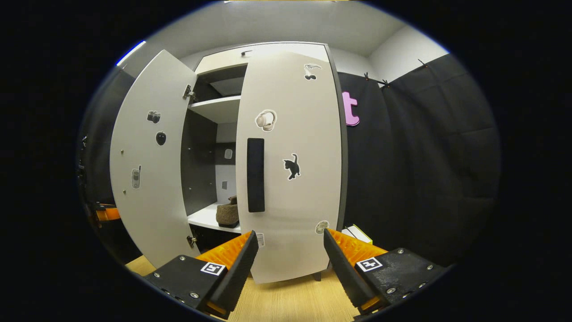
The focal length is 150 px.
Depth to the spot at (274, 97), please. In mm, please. About 362 mm from the camera.
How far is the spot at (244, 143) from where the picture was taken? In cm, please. The camera is 34.5 cm from the spot at (244, 143).
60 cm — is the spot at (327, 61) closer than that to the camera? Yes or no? Yes.
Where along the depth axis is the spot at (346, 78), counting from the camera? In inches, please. Depth: 34.8 in.
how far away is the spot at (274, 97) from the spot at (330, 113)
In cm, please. Close to 16.8 cm.
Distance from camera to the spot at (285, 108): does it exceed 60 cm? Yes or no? No.
